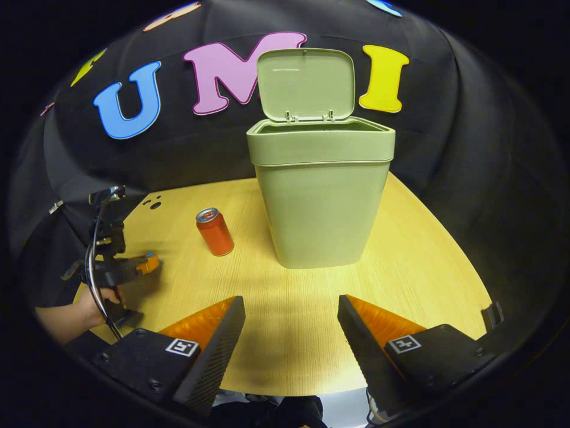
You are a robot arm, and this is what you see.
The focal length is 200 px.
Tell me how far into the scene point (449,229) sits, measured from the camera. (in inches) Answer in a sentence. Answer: The distance from the camera to point (449,229) is 23.8 inches.
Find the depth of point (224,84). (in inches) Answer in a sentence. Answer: The z-distance from the camera to point (224,84) is 15.8 inches.
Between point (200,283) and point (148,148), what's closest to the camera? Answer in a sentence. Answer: In the depth comparison of point (200,283) and point (148,148), the closer one is point (200,283).
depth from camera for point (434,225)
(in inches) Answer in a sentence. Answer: Point (434,225) sits 16.2 inches from the camera.
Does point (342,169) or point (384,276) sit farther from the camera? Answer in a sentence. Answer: Of point (342,169) and point (384,276), the one farther from the camera is point (384,276).
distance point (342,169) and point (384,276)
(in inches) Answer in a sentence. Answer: Point (342,169) and point (384,276) are 10.0 inches apart.
